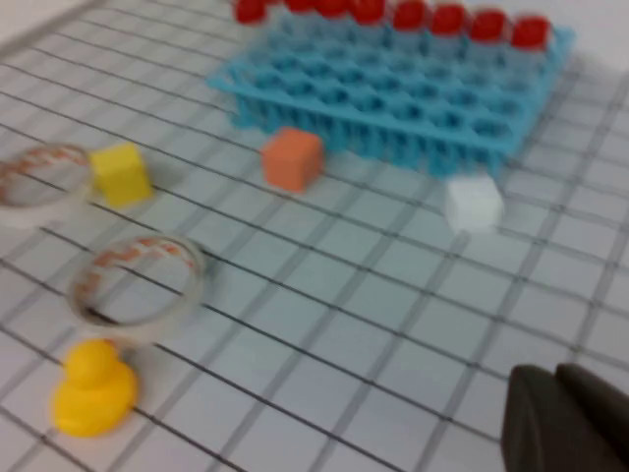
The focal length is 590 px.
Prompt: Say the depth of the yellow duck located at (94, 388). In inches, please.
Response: approx. 13.2 inches

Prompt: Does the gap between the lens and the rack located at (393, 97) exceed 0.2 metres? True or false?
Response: true

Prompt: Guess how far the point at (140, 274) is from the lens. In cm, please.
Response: approx. 42.5 centimetres

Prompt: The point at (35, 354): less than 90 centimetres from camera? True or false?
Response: true

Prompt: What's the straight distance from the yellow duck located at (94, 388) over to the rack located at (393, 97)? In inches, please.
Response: approx. 12.0 inches

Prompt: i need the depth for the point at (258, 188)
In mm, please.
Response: approx. 486 millimetres

